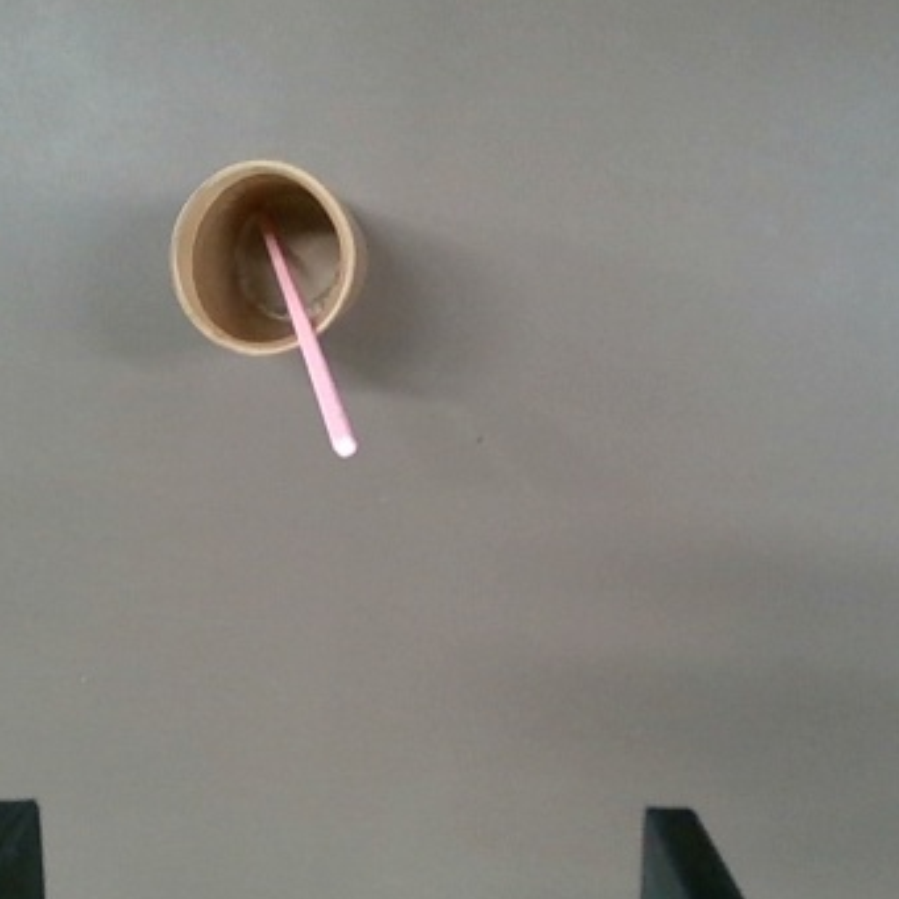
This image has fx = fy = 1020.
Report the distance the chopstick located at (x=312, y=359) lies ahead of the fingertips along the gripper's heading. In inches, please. 10.4 in
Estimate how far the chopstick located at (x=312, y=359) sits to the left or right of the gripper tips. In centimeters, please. left: 3.1 cm
